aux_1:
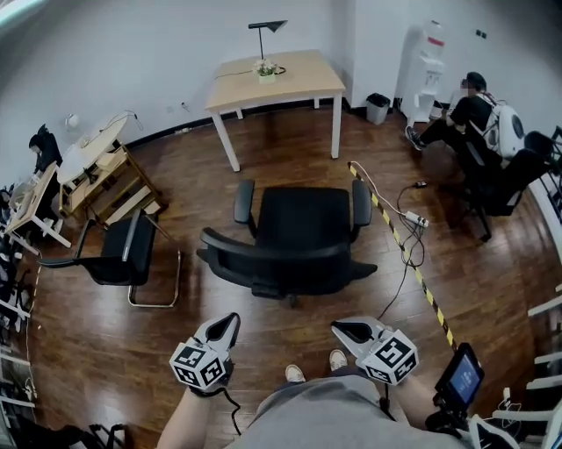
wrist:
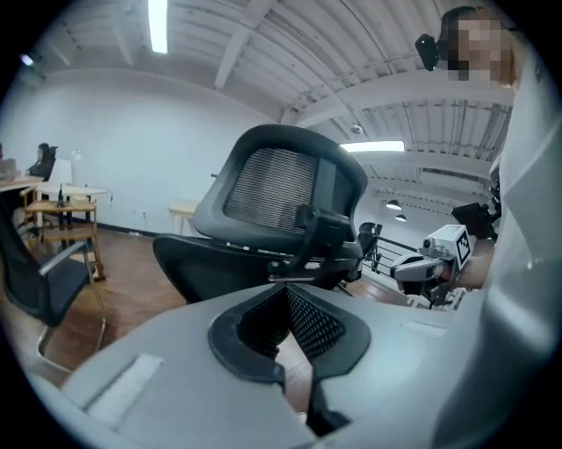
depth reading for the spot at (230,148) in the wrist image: 1.99m
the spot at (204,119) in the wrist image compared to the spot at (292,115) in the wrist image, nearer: the spot at (204,119) in the wrist image
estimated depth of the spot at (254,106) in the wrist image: 1.86m
